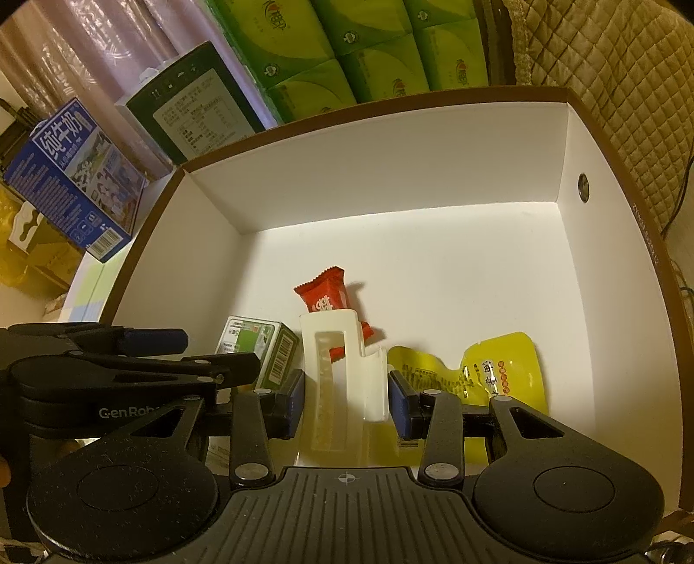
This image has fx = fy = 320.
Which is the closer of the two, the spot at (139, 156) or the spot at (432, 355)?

spot at (432, 355)

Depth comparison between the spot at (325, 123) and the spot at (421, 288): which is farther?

spot at (421, 288)

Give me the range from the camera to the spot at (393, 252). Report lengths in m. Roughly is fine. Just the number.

0.28

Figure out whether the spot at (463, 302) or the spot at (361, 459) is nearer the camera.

spot at (361, 459)

